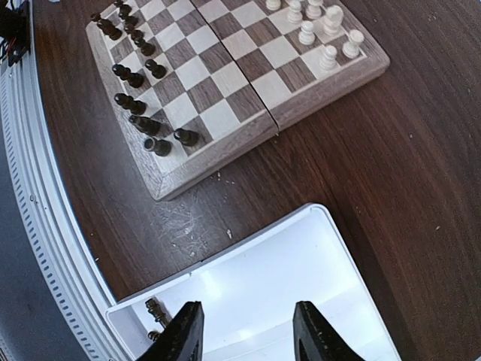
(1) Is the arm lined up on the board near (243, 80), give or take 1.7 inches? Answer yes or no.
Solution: No
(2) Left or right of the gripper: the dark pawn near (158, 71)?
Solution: Left
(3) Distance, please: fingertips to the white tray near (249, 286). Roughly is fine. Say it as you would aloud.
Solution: Seven inches
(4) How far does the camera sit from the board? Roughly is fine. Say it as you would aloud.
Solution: Nine inches
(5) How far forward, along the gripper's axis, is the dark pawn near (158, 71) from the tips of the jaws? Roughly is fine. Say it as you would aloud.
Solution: Eight inches
